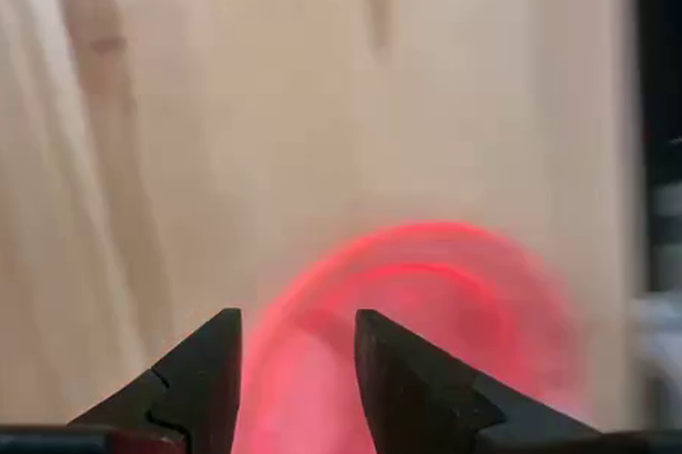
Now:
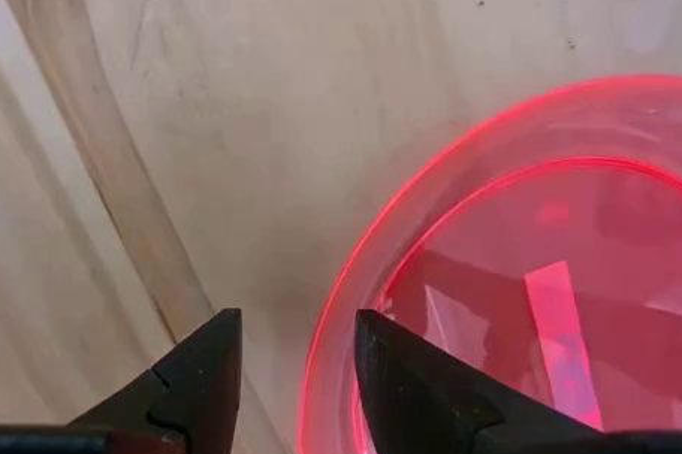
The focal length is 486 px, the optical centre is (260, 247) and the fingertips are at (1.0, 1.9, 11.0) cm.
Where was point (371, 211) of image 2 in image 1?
[296, 277]
